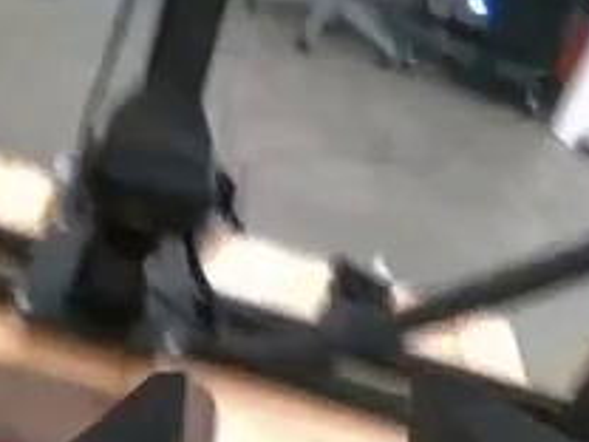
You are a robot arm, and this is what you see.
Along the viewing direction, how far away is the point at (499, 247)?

approx. 2.981 m

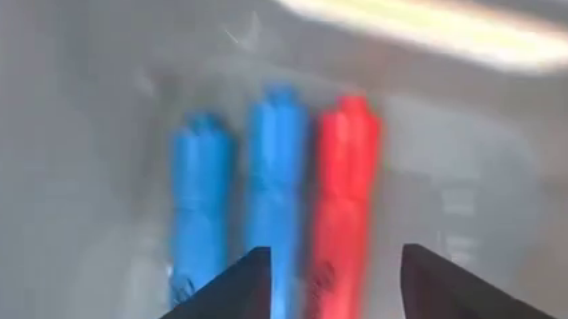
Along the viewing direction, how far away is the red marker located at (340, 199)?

approx. 0.122 m

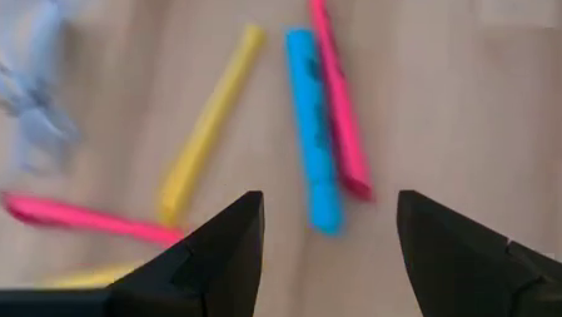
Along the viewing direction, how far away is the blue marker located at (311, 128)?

approx. 0.227 m

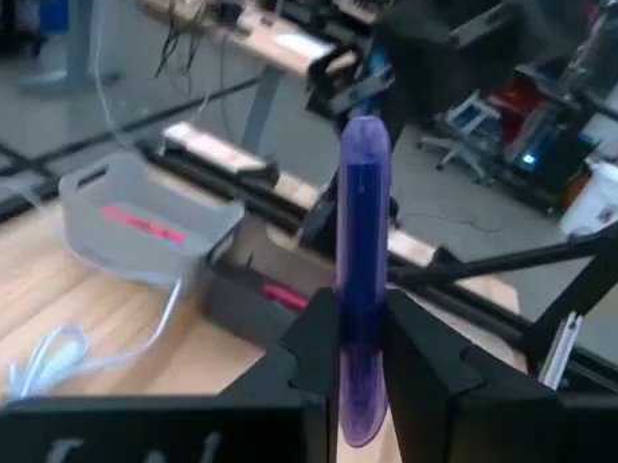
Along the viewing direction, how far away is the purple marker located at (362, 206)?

approx. 0.090 m

